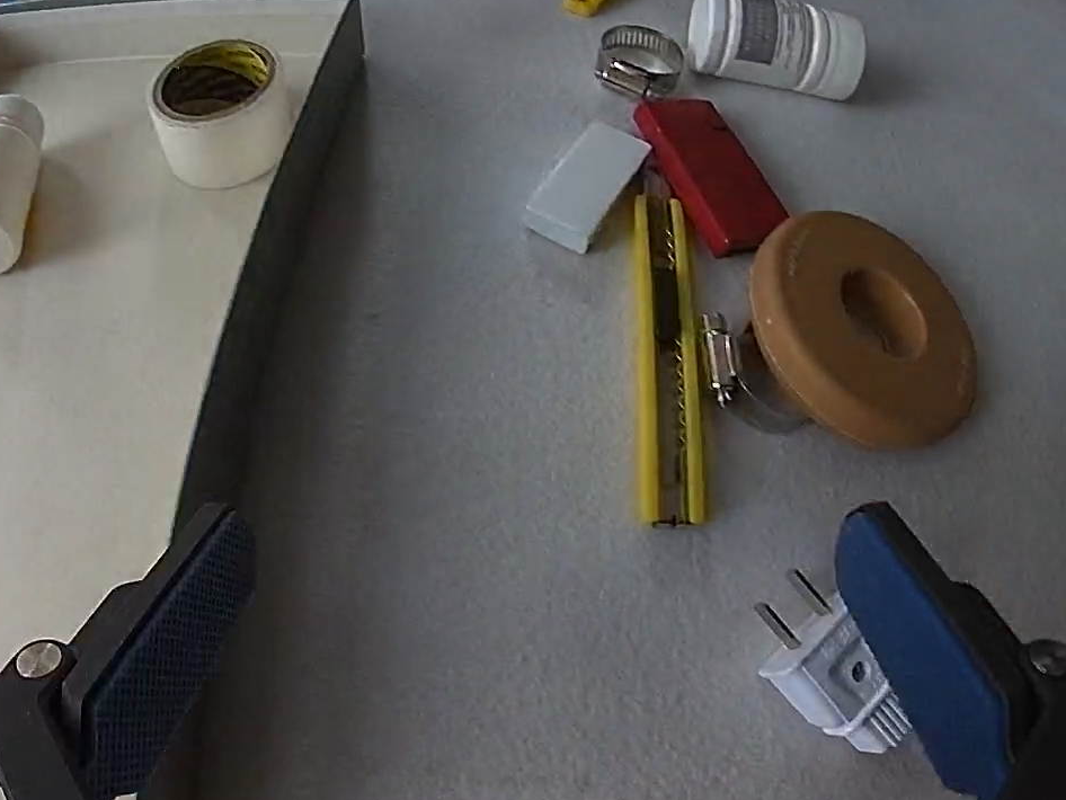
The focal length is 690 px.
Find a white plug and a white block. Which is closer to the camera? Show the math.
White plug: pixel (827, 673), depth ≈ 14.2 cm
White block: pixel (588, 184), depth ≈ 22.4 cm
Compare the depths: 14.2 < 22.4
Answer: white plug
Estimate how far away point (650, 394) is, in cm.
18.9
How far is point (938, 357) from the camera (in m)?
0.189
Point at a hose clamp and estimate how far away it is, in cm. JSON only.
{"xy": [634, 59], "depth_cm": 26.1}
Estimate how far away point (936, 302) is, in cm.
20.4
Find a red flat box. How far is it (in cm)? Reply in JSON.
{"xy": [708, 194], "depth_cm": 22.2}
